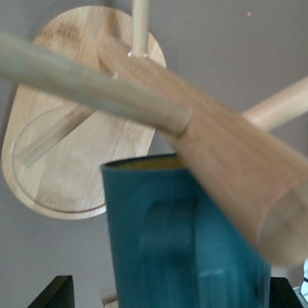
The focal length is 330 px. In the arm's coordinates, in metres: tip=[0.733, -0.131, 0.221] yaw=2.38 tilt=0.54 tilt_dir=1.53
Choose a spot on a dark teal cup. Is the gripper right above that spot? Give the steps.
Dark teal cup: at (189, 287)
Going straight down, the gripper lands at: (104, 143)
Gap right in the picture: about -0.003 m
Gap up in the picture: about 0.043 m (measured in the arm's xy plane; from this camera angle, the point appears below the landing spot)
Picture right, in the arm's axes = (cos(yaw), sin(yaw)) = (cos(2.38), sin(2.38)) = (-0.724, 0.690)
Picture up, in the arm's axes = (-sin(yaw), cos(yaw)) = (-0.690, -0.724)
Move = gap right * picture right + gap up * picture up = -0.003 * (-0.724, 0.690) + 0.043 * (-0.690, -0.724) = (-0.027, -0.033) m
New position = tip + move = (0.733, -0.131) + (-0.027, -0.033) = (0.706, -0.164) m
Length of the move = sqrt((-0.027)^2 + (-0.033)^2) = 0.043 m
Lined up (within 0.02 m)? 0.043 >= 0.02, so no
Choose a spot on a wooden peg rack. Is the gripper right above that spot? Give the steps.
Wooden peg rack: at (250, 167)
Going straight down, the gripper lands at: (104, 143)
Gap right in the picture: about 0.005 m
Gap up in the picture: about 0.096 m (measured in the arm's xy plane; from this camera angle, the point appears below the landing spot)
Picture right, in the arm's axes = (cos(yaw), sin(yaw)) = (cos(2.38), sin(2.38)) = (-0.724, 0.690)
Picture up, in the arm's axes = (-sin(yaw), cos(yaw)) = (-0.690, -0.724)
Move = gap right * picture right + gap up * picture up = 0.005 * (-0.724, 0.690) + 0.096 * (-0.690, -0.724) = (-0.070, -0.066) m
New position = tip + move = (0.733, -0.131) + (-0.070, -0.066) = (0.663, -0.197) m
Length of the move = sqrt((-0.070)^2 + (-0.066)^2) = 0.096 m
Lined up (within 0.02 m)? 0.096 >= 0.02, so no
